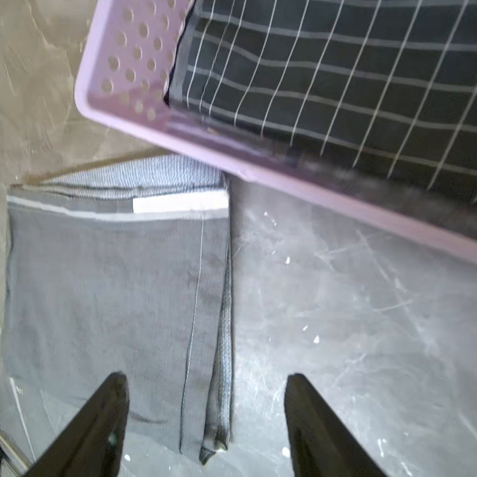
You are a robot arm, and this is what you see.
Along the approach direction, how far is the black checked cloth at pixel <425, 81> past the fingertips? Roughly is fine. Answer: 94 mm.
Compute the distance along the gripper's forward axis from the finger tips to the lilac perforated basket at pixel <144, 6>. Roughly is fine. Answer: 181 mm.
How big is the gap between the gripper tips and the grey cloth at pixel <119, 279>? Roughly is fine. Answer: 174 mm.
